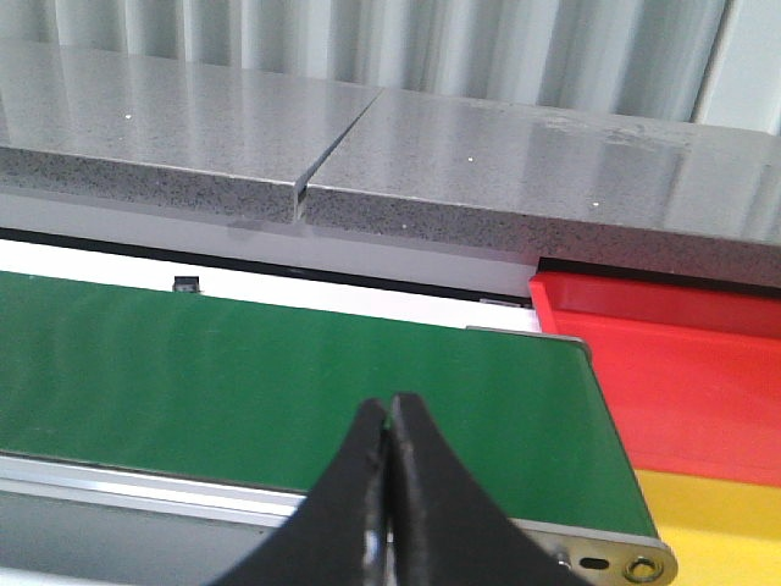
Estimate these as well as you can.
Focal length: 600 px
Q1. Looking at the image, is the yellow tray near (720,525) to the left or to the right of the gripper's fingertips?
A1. right

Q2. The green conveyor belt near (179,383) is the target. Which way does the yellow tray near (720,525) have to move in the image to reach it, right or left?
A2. left

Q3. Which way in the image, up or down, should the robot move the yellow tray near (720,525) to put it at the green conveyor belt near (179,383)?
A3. up

